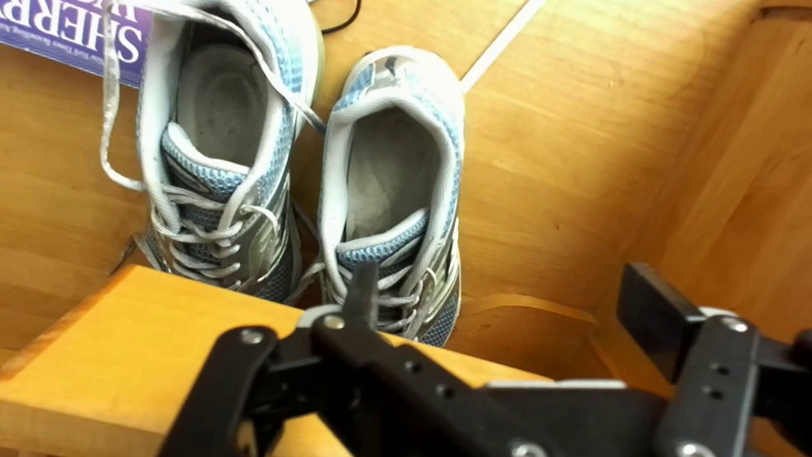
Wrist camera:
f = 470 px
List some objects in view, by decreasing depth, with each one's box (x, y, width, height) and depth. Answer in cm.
1. gray blue sneaker: [308, 46, 156, 300], 29.1 cm
2. gray blue sneaker: [101, 0, 220, 302], 27.3 cm
3. purple book: [0, 0, 151, 88], 26.5 cm

